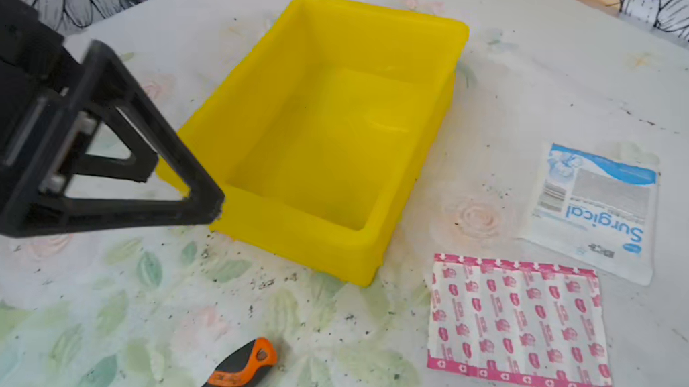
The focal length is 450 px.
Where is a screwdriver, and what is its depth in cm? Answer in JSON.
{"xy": [237, 374], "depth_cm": 28.8}
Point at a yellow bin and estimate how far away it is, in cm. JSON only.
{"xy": [313, 131], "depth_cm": 43.8}
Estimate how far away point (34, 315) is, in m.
0.351
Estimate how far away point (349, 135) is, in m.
0.431
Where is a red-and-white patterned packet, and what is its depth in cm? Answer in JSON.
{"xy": [514, 327], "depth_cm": 31.5}
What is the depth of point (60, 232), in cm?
15.3
